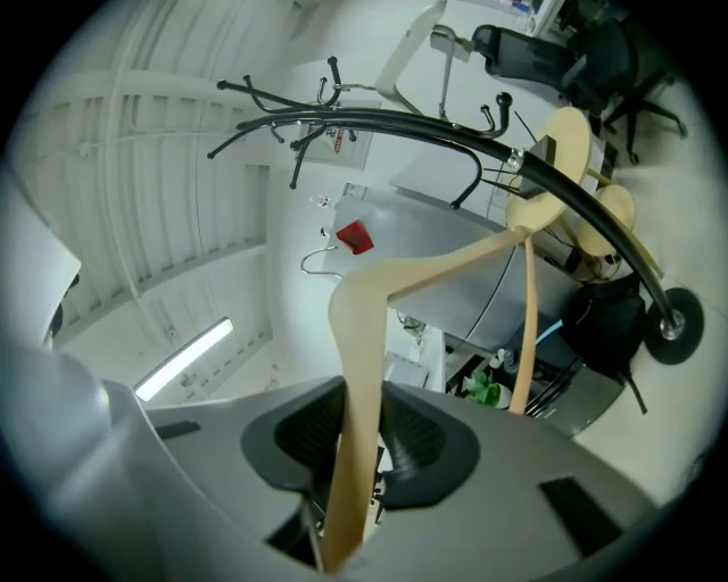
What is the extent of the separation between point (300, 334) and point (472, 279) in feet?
7.483

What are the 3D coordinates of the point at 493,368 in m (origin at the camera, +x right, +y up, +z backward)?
(0.657, -0.408, -0.702)

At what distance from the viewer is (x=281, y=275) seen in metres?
2.009

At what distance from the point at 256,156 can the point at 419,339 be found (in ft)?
7.147

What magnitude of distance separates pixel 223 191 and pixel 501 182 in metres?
2.267

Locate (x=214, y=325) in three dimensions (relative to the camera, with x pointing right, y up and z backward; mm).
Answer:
(-1453, -365, -1353)

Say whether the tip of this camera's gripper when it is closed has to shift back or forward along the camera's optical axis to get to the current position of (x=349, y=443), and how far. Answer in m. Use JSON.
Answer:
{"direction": "back", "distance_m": 0.025}

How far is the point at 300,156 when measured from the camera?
0.378 metres

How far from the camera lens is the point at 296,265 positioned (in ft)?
6.000

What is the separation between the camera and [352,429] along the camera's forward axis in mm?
88

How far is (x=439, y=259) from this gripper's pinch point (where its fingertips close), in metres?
0.110

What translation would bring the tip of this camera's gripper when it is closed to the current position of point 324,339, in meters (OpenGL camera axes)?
(-0.495, -0.613, -2.060)

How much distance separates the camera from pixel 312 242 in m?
1.606

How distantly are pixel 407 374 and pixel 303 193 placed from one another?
164.1 cm

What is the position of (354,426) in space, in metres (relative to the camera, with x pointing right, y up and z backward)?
(-0.005, -0.085, -0.088)

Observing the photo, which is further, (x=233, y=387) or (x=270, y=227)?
(x=233, y=387)

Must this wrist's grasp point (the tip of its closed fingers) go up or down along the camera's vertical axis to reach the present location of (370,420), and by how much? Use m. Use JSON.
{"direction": "down", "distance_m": 0.027}

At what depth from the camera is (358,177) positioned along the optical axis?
1014 mm

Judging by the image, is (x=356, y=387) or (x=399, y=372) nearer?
(x=356, y=387)

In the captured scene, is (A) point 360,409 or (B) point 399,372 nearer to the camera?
(A) point 360,409

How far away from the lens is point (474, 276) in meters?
0.684

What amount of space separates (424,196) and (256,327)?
9.588 feet

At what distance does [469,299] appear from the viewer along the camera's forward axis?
717mm

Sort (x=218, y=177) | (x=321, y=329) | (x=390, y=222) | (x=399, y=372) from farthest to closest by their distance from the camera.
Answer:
(x=321, y=329) > (x=218, y=177) > (x=399, y=372) > (x=390, y=222)

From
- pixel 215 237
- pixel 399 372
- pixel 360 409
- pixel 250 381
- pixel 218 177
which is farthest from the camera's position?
pixel 250 381

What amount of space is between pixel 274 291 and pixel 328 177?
5.560 ft

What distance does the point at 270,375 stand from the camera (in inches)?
130.92
